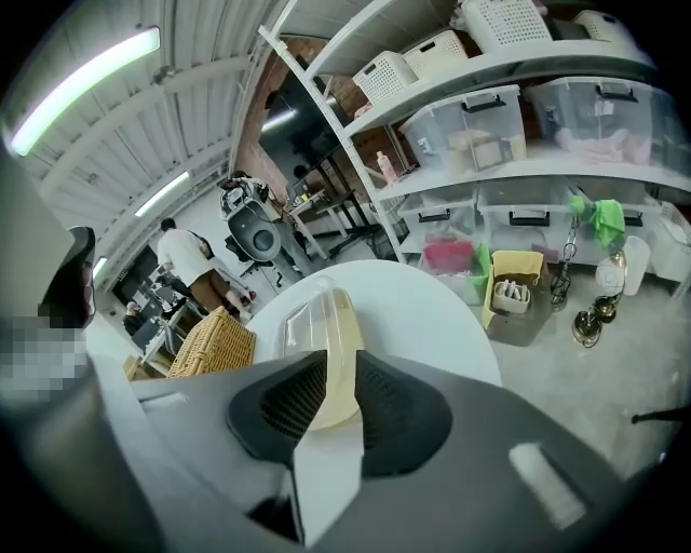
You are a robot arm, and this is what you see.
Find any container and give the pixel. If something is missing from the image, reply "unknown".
x=314, y=317

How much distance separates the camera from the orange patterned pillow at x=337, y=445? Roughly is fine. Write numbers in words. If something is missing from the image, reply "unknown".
unknown

